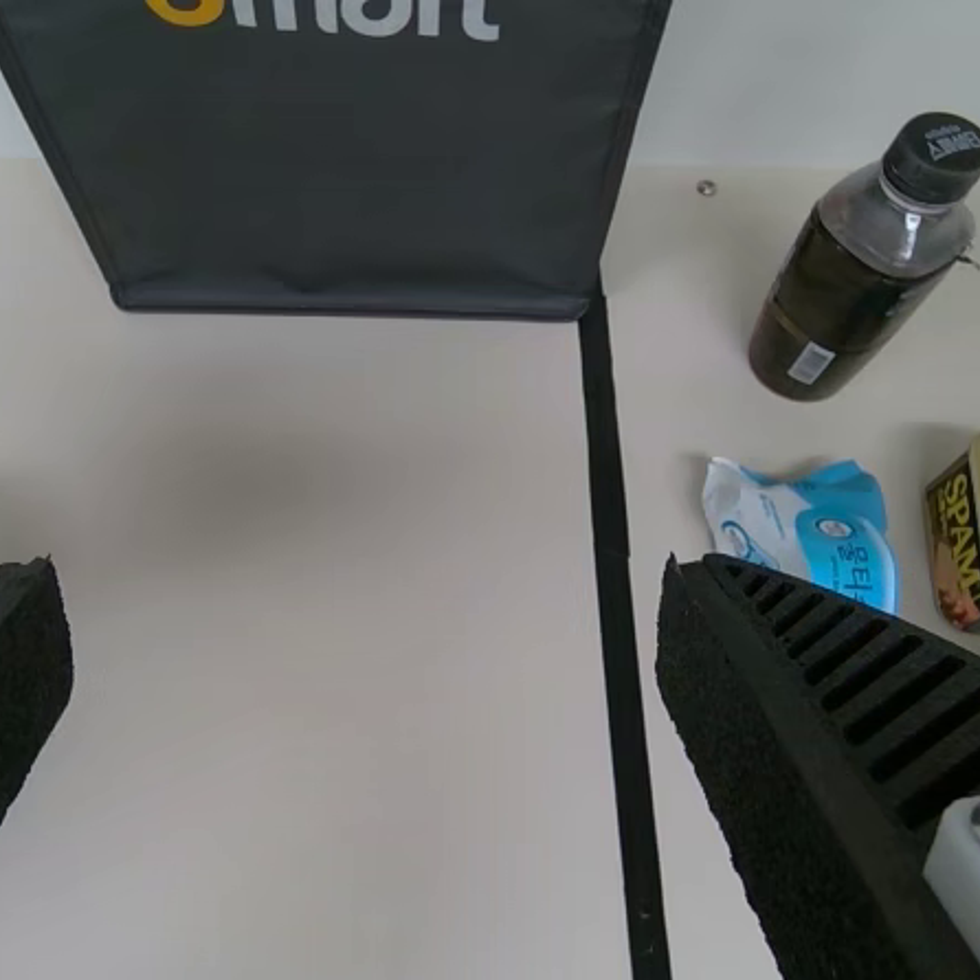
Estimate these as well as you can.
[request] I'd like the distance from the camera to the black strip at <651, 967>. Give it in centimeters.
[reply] About 39.1 centimeters
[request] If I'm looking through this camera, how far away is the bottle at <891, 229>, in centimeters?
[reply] About 41.7 centimeters
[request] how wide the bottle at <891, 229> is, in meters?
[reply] About 0.071 meters
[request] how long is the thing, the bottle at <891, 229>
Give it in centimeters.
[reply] About 16.8 centimeters
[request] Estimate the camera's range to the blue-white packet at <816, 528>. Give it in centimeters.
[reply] About 42.9 centimeters
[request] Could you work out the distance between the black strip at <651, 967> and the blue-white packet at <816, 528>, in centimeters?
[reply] About 22.4 centimeters
